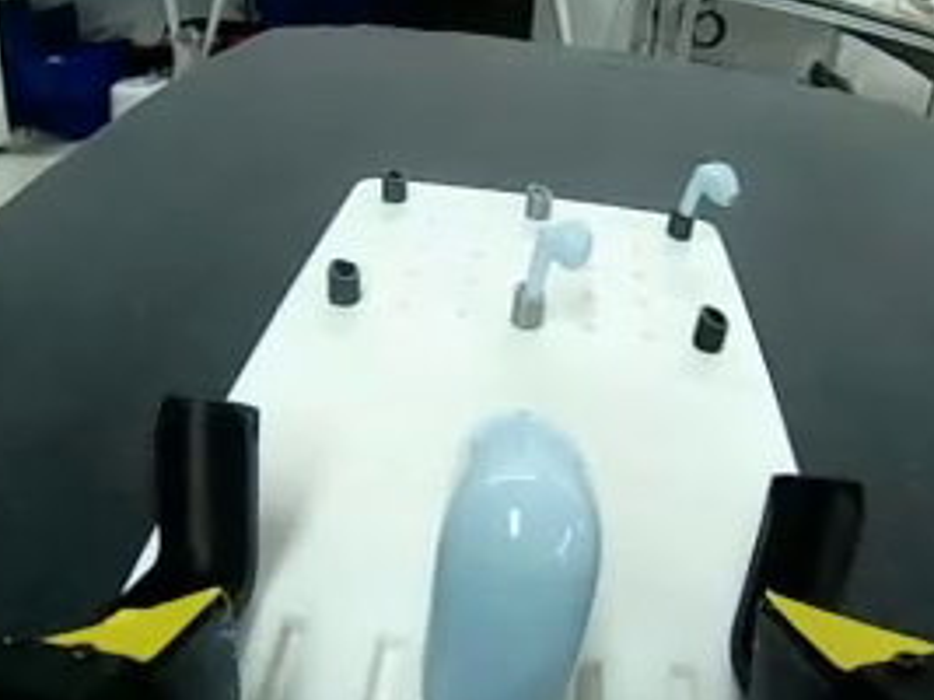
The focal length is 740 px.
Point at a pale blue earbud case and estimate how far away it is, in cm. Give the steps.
Location: (515, 572)
Opposite edges: (433, 578), (593, 597)
Size in the image = √((593 − 433)² + (597 − 578)²) = 161 px
True size ≈ 2.1 cm
Depth = focal length × true size ÷ size in the image = 740 × 2.1 ÷ 161 = 9.7 cm
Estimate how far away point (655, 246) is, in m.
0.294
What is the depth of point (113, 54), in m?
2.348
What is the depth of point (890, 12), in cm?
195.1
